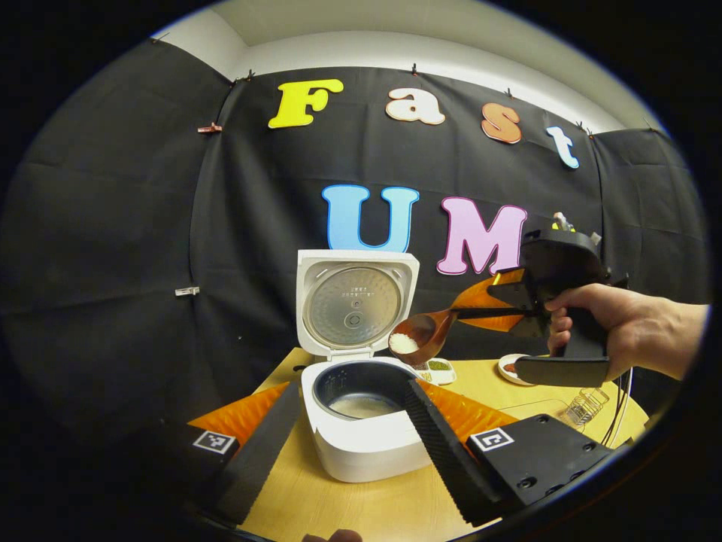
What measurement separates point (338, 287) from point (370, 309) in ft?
0.295

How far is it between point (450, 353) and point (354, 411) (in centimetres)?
55.1

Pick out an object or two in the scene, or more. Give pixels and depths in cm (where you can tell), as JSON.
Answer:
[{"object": "white rice cooker", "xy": [364, 445], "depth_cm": 20.9}, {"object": "dark inner pot", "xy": [360, 405], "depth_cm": 44.1}, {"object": "wire rack", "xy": [586, 406]}, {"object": "wooden spoon", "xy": [424, 335]}]

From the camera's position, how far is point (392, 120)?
74.6cm

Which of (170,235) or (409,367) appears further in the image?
(170,235)

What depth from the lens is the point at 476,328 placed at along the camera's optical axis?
81.2 centimetres

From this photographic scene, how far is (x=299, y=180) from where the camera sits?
0.785 meters

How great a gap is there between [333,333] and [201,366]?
2.391ft

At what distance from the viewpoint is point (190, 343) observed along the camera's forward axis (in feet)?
2.378

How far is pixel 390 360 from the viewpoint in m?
0.495

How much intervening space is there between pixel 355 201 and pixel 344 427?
738mm

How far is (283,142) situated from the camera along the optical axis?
76.0 centimetres

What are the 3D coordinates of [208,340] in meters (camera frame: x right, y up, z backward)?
(-0.612, -0.319, -0.794)

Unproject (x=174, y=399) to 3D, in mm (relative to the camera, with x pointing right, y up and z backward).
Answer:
(-700, -557, -582)

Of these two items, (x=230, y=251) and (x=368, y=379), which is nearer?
(x=368, y=379)

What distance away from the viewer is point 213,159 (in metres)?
0.739

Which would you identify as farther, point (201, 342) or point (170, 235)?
point (201, 342)

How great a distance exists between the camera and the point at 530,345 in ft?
2.605
